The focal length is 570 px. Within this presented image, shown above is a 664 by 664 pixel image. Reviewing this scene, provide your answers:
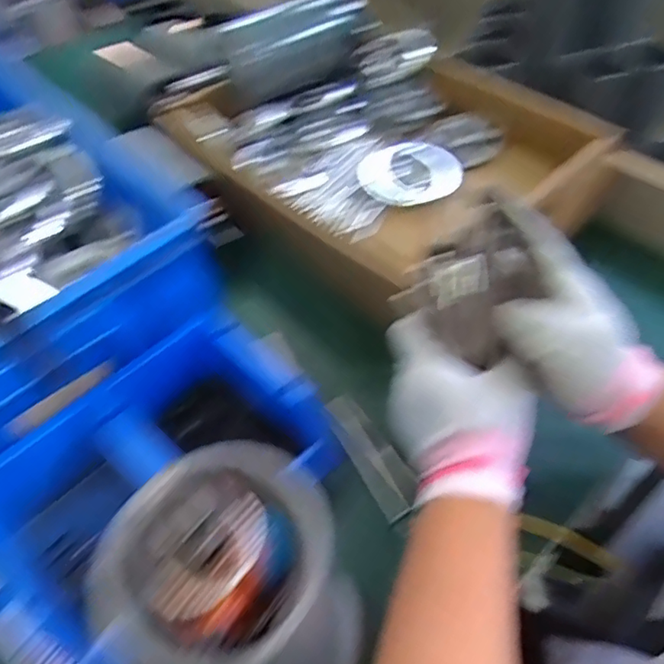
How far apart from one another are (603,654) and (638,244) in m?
0.376

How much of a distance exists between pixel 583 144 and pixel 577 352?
0.300 meters

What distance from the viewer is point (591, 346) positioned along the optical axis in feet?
1.099

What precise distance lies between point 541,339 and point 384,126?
35.8cm

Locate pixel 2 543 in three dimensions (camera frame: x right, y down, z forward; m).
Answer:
(-0.226, 0.145, 0.392)

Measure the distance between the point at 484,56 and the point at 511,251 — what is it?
594 millimetres

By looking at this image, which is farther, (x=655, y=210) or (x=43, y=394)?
(x=655, y=210)

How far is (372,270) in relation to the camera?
1.420ft

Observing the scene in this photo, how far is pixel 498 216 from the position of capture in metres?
0.313

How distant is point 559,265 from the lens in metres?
0.331

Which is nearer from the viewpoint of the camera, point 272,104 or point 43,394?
point 43,394

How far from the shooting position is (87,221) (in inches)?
18.75

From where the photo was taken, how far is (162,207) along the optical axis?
1.590ft

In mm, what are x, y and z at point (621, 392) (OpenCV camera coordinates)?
(174, 37, 344)

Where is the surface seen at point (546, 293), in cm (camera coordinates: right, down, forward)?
(12.5, -2.3, 33.5)

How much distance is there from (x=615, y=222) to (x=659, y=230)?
0.137 feet

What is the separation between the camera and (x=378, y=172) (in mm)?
556

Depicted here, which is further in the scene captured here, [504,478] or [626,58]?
[626,58]

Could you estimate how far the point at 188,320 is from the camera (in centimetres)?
42.9

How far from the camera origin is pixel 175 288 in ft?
1.401

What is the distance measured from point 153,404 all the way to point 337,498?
148 mm

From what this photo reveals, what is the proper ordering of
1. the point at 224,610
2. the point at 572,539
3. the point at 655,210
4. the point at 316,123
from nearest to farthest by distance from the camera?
1. the point at 224,610
2. the point at 572,539
3. the point at 655,210
4. the point at 316,123

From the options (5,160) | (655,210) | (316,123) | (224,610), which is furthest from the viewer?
(316,123)
